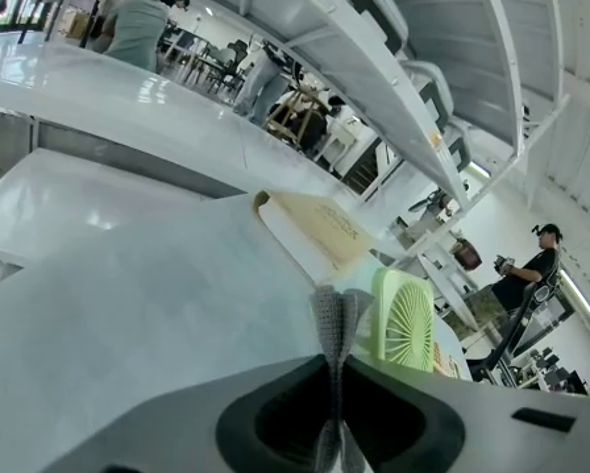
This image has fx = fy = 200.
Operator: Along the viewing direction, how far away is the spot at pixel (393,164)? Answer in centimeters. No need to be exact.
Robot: 128 cm.
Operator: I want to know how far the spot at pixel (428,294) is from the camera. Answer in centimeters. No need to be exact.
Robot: 20 cm.
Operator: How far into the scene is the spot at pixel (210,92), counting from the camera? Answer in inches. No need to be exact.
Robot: 118 in.
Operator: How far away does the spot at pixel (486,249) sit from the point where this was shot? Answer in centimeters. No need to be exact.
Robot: 302 cm.
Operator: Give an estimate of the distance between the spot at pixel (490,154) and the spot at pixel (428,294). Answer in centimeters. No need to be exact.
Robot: 480 cm.
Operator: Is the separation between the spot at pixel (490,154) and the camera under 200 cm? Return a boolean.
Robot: False
